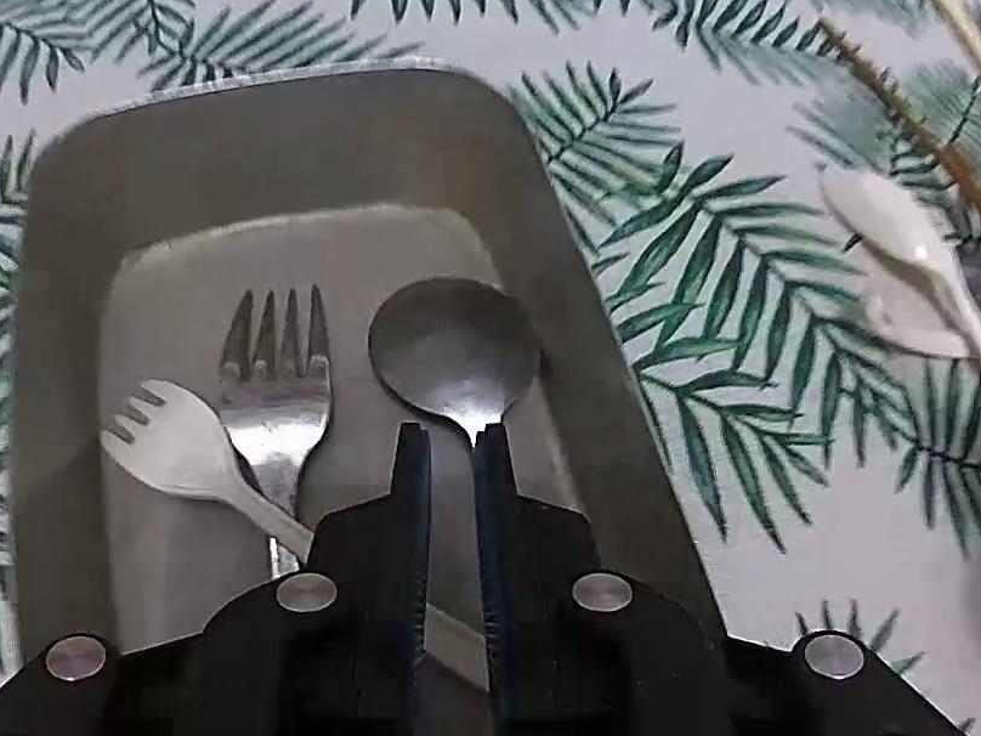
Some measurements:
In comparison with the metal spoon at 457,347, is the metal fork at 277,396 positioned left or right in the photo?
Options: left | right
left
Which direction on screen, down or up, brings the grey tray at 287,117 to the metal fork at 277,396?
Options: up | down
down
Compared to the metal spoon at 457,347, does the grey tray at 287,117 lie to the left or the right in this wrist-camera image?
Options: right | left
left
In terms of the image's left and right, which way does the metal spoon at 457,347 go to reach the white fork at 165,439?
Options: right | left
left
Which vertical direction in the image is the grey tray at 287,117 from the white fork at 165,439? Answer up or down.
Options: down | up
up
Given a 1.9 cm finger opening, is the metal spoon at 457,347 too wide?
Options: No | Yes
Yes
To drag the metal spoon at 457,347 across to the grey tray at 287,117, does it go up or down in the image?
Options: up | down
up
